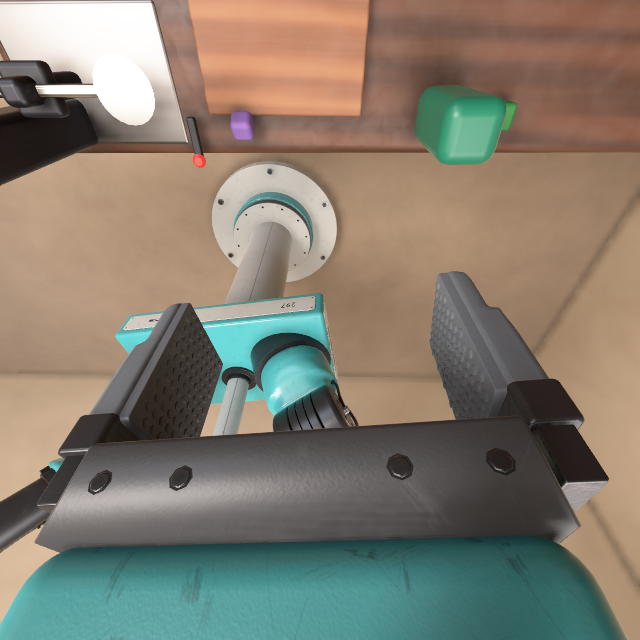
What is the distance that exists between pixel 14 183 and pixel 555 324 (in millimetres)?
2672

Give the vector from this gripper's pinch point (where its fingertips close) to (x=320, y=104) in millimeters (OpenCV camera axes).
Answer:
(2, -305, 309)

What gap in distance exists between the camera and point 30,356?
6.566ft

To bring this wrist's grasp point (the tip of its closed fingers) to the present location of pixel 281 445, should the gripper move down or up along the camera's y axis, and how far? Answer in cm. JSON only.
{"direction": "down", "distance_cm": 2.4}

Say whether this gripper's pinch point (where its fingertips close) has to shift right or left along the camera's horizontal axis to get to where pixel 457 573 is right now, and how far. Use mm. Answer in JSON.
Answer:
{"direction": "right", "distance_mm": 21}

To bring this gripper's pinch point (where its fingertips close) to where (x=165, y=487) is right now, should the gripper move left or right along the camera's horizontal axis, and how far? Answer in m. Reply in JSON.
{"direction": "left", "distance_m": 0.029}

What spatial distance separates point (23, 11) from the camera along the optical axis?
0.389 metres

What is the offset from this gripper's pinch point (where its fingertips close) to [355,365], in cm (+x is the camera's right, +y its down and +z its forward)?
(22.9, 29.0, 187.8)

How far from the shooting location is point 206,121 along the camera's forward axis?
465mm

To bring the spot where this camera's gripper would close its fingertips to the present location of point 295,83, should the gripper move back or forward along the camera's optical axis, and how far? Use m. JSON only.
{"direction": "forward", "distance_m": 0.294}

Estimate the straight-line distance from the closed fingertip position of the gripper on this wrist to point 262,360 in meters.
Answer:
0.561

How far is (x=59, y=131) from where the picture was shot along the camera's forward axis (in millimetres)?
411

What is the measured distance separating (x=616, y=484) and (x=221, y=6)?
2.048 meters

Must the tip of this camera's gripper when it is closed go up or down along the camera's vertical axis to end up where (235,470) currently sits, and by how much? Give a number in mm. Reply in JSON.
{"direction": "down", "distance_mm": 28}

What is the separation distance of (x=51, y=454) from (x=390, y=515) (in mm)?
2305

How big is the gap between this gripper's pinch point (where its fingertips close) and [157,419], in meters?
0.066

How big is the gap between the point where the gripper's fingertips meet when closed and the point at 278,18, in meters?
0.451

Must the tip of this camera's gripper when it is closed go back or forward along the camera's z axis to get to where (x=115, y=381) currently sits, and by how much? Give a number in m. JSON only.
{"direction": "back", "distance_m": 0.036}

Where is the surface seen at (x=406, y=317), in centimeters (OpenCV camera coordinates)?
(47.9, -1.4, 173.8)

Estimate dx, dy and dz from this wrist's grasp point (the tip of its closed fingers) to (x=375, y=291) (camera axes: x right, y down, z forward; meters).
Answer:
(0.289, -0.150, 1.494)
